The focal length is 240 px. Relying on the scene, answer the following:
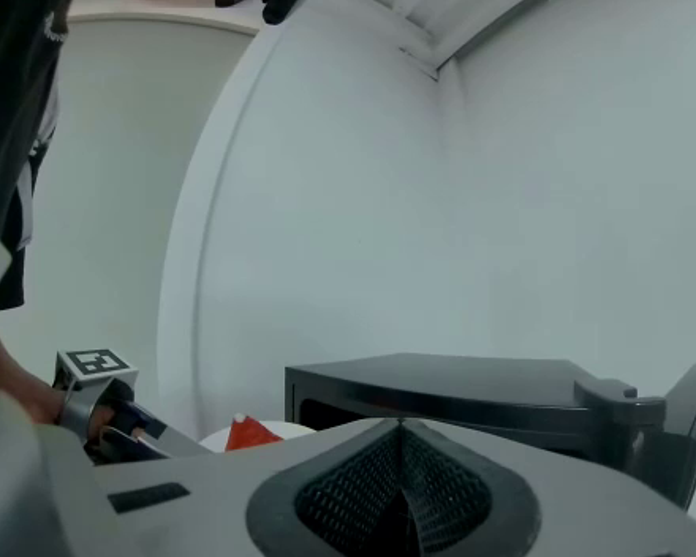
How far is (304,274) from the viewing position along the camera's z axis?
746 millimetres

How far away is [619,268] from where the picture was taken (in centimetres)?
42.1

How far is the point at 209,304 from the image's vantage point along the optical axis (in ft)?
2.074

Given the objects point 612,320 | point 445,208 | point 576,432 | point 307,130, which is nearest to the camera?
point 576,432

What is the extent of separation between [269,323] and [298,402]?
426 millimetres

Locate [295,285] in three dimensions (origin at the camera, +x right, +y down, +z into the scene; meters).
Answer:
(-0.160, 0.020, 0.729)

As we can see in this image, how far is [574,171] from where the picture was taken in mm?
555

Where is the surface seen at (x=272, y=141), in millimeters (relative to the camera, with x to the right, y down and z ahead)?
(-270, -469, 785)

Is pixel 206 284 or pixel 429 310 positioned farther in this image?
pixel 429 310

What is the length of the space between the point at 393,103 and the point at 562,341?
125.5 cm

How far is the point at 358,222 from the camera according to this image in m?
0.846

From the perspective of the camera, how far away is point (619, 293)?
41.3cm

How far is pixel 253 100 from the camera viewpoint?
0.782 meters

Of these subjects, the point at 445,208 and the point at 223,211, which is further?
the point at 445,208

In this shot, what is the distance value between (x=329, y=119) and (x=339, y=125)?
0.147ft

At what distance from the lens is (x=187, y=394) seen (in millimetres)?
554

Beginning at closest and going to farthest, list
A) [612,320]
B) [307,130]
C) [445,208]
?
[612,320]
[307,130]
[445,208]

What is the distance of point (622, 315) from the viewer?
1.295 ft

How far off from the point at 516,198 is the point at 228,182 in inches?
39.50

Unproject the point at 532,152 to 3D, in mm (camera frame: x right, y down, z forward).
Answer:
(683, -518, 706)

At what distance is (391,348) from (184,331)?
63.4 cm

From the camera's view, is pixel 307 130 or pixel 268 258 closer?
pixel 268 258

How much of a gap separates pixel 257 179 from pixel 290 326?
18.51 inches
